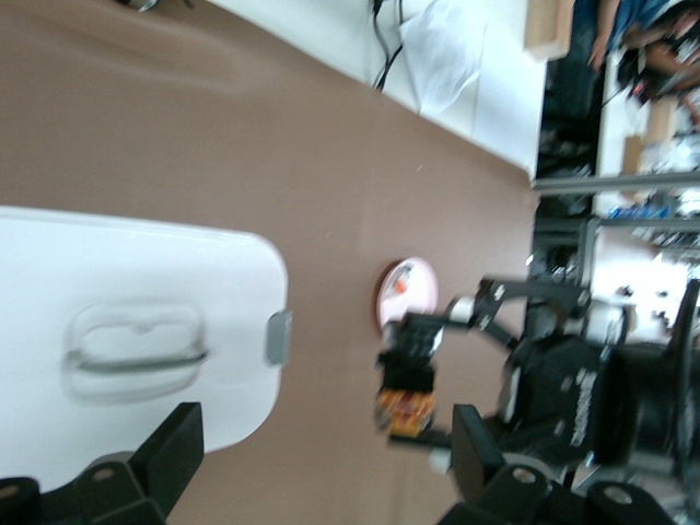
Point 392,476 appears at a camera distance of 36.3 in.
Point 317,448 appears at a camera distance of 30.1 in.
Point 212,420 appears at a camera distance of 17.7 in.
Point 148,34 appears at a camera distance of 20.2 in.
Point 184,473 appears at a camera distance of 5.3 in.
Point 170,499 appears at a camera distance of 4.9 in.
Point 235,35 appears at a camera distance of 23.3 in.
